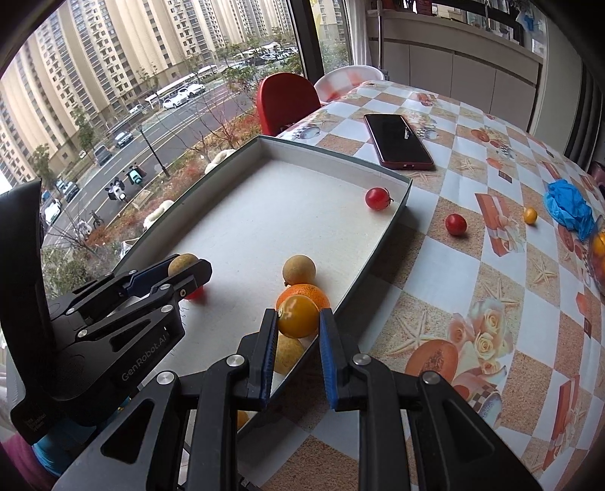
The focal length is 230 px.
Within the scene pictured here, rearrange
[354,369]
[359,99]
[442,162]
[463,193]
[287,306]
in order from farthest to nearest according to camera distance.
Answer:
[359,99] > [442,162] > [463,193] > [287,306] > [354,369]

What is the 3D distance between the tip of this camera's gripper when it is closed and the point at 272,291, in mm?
64

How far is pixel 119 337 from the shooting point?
0.088m

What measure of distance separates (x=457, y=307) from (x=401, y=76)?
5.293 feet

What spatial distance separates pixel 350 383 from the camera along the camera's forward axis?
0.228ft

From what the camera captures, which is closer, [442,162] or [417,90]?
[442,162]

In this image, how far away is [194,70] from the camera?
1367 millimetres

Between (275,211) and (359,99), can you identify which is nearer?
(275,211)

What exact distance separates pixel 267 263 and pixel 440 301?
15.2 centimetres

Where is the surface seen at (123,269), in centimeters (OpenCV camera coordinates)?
(-18.9, 1.2, 20.2)

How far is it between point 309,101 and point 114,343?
41.76 inches

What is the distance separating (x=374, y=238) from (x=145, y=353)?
194mm

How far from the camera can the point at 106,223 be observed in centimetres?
131.6

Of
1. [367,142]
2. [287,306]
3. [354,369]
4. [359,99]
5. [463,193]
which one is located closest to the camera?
[354,369]

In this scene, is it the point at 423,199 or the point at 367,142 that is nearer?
the point at 423,199

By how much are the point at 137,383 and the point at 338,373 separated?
0.088m

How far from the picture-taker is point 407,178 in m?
0.195

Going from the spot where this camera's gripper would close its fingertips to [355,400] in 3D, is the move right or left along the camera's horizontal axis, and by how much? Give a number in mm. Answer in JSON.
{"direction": "right", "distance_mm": 18}

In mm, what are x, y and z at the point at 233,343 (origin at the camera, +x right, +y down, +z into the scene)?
(-50, 66, 167)

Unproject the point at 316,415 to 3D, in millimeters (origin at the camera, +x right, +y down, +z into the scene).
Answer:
(13, 108, 133)

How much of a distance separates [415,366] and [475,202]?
201 mm

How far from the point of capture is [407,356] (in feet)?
0.473

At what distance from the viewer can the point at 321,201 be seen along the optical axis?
0.779ft

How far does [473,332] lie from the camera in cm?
13.9

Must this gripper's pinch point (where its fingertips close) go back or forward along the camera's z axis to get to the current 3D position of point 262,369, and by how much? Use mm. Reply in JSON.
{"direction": "back", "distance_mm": 56}

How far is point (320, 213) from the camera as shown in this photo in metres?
0.228

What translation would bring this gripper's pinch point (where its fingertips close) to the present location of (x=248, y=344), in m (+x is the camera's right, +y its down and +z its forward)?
(-0.021, 0.000, -0.038)
